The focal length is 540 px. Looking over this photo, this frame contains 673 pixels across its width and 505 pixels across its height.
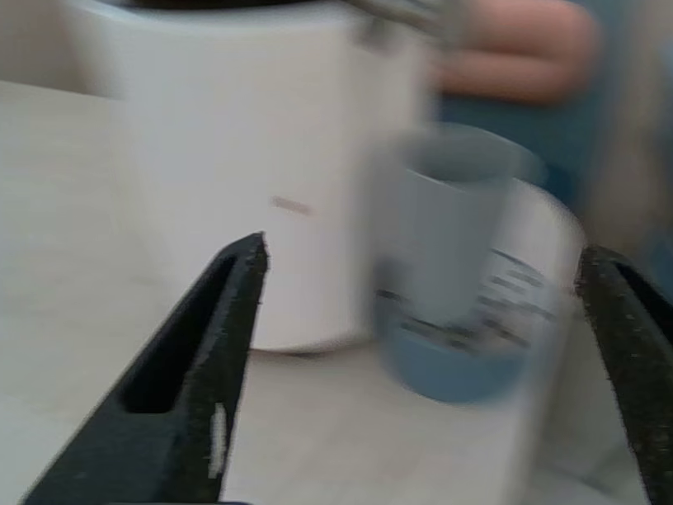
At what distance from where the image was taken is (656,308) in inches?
4.10

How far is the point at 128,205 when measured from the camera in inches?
23.69

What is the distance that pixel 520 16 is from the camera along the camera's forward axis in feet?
3.611

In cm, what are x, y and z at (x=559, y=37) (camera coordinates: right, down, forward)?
(46.0, -44.2, 109.3)

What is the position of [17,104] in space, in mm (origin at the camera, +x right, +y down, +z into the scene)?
(-495, -229, 878)

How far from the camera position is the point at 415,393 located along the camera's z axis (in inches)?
14.47

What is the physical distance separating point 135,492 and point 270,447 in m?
0.287

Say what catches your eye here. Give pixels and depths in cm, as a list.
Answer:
- cup [452, 219]: 29.3 cm

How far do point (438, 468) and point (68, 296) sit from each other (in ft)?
1.140

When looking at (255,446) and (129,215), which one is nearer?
(255,446)

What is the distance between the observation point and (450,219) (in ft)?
0.964

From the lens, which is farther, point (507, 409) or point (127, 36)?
point (507, 409)

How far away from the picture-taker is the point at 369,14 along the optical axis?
11.22 inches

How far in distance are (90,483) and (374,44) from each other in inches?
10.90

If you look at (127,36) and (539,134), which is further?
(539,134)

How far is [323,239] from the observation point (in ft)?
1.101

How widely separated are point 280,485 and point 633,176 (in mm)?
1212

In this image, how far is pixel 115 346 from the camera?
1.399ft
